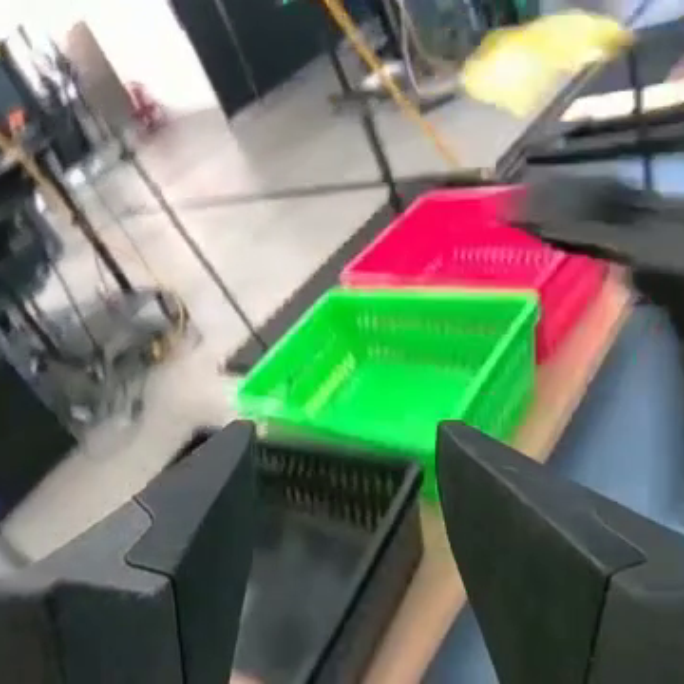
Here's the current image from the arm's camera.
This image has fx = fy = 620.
### Should a person facing the camera turn right to look at the red basket near <449, 246>?
A: no
B: yes
A

### Which border of the frame, left or right, lies furthest from the red basket near <449, 246>?
A: left
B: right
A

